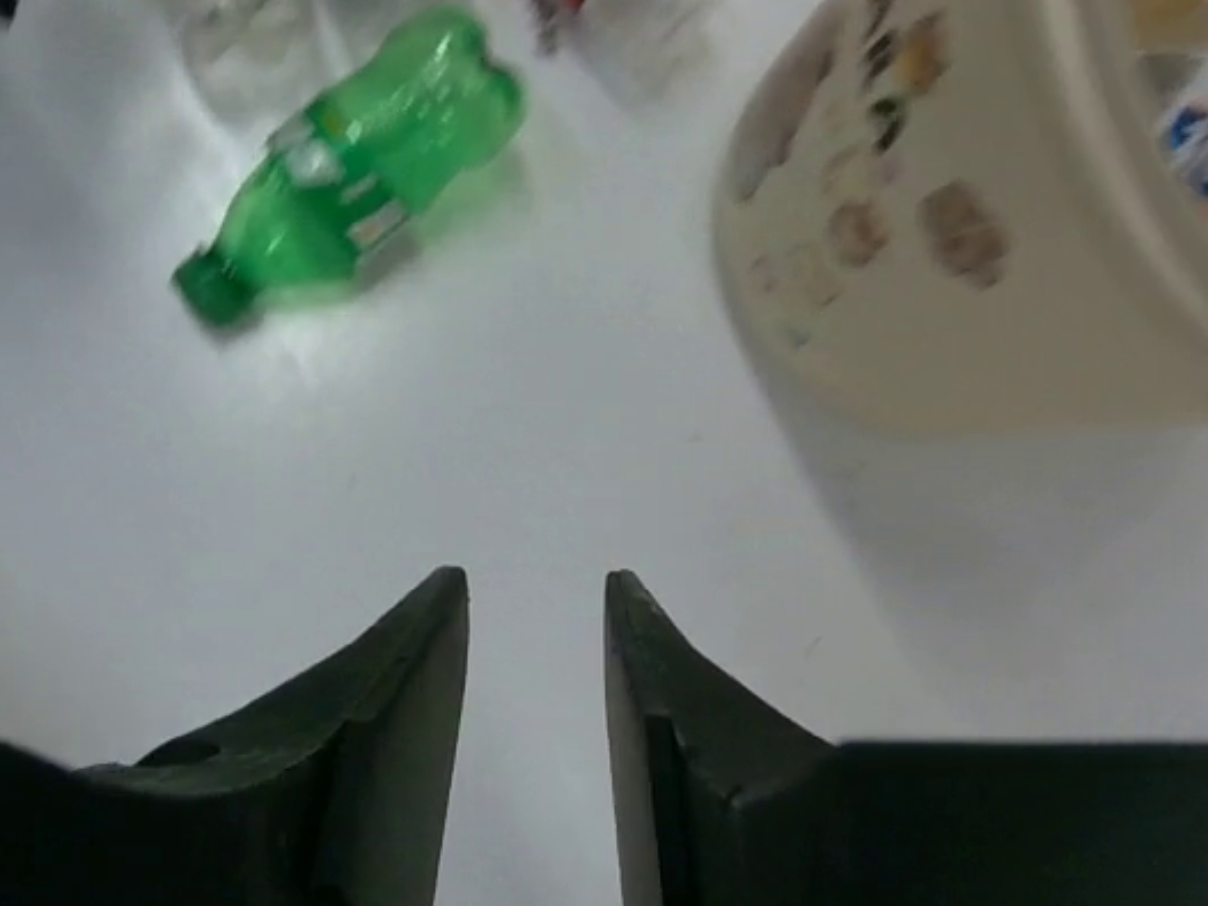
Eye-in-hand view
The green plastic bottle length?
=> roughly 15.3cm
Tell me the distance from the camera to the beige bin.
=> roughly 28.4cm
